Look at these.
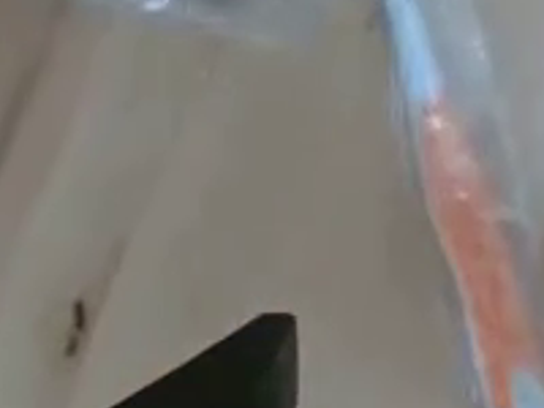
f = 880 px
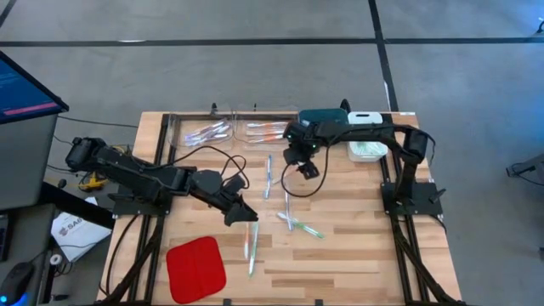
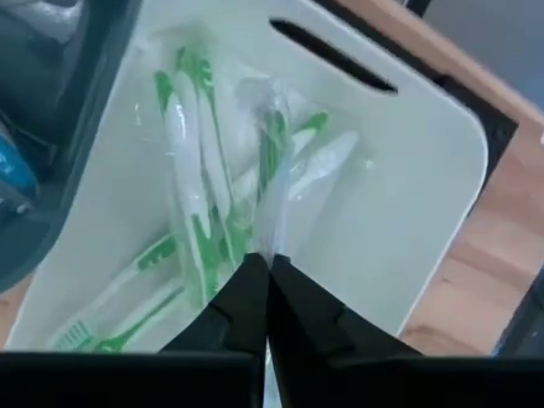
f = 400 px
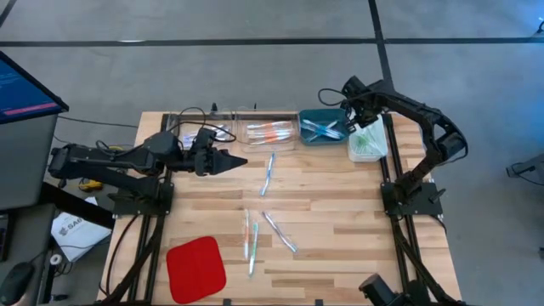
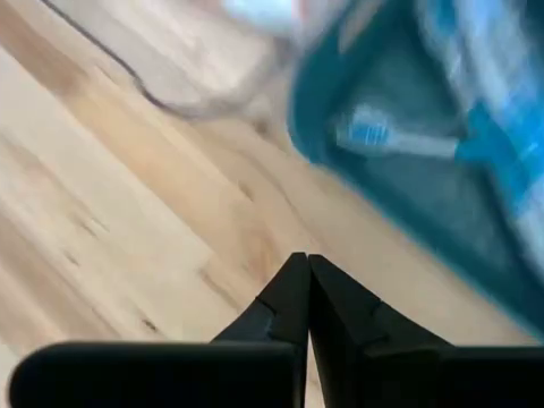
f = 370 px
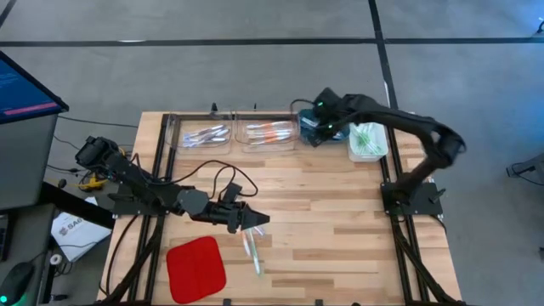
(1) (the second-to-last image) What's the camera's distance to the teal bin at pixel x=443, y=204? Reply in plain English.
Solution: It's roughly 0.212 m from the lens.
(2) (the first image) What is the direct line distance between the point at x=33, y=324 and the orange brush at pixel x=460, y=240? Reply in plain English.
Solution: About 0.079 m, straight-line.
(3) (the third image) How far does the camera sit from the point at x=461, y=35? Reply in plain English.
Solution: Estimated at 1.286 m.
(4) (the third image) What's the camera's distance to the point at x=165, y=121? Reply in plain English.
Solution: Looks like 0.182 m.
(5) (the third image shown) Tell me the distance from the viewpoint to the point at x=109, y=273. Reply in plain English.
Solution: The depth is 0.195 m.
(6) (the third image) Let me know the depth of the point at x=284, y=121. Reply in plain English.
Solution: Estimated at 0.201 m.
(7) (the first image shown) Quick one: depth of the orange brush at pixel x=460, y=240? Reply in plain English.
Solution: The orange brush at pixel x=460, y=240 sits about 0.160 m away.
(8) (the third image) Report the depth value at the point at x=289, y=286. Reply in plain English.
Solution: 0.085 m, roughly.
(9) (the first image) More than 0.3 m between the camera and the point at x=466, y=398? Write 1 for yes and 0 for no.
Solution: 0
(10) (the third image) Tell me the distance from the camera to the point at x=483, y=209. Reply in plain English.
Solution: 0.286 m or so.
